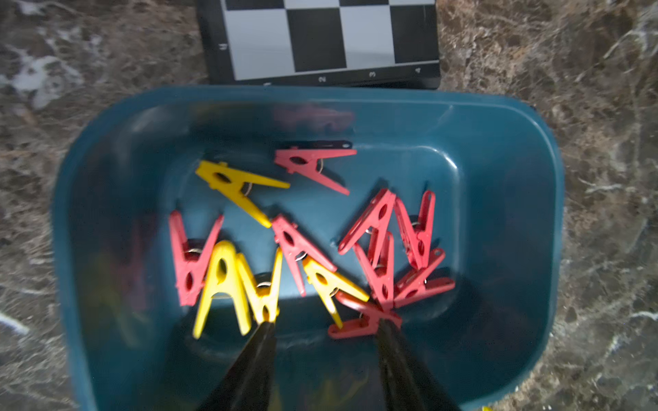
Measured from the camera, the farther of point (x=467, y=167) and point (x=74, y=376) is point (x=467, y=167).
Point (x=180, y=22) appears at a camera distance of 14.3 cm.
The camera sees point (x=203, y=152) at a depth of 14.8 cm.
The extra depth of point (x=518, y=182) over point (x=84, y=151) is 5.9 cm.
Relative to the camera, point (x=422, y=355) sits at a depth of 16.3 cm.
